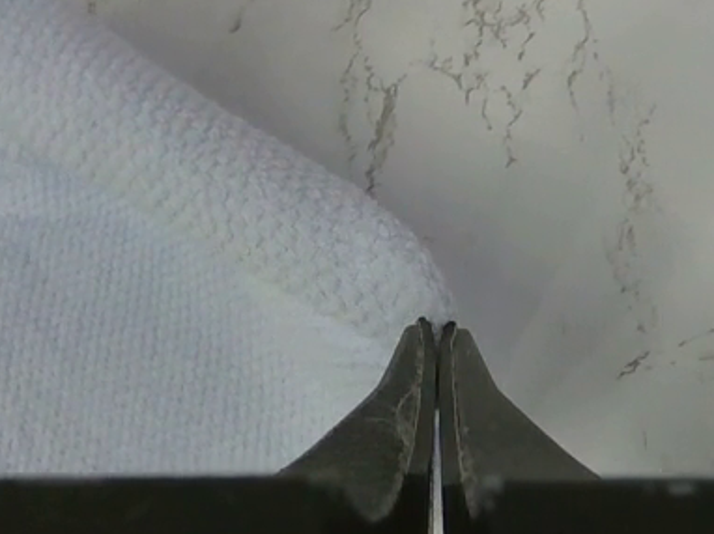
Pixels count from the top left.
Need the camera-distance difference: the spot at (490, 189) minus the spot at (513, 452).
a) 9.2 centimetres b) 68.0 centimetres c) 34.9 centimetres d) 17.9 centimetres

d

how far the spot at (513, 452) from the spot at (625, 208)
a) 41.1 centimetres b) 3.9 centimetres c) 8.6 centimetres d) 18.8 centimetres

d

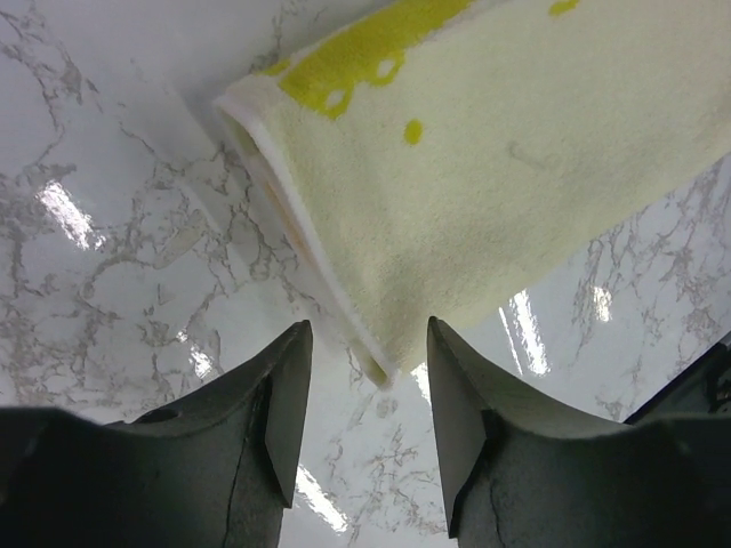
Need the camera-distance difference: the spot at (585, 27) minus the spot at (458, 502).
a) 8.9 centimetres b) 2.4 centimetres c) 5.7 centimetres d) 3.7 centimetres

a

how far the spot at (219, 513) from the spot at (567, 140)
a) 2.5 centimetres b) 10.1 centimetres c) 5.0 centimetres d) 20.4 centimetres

d

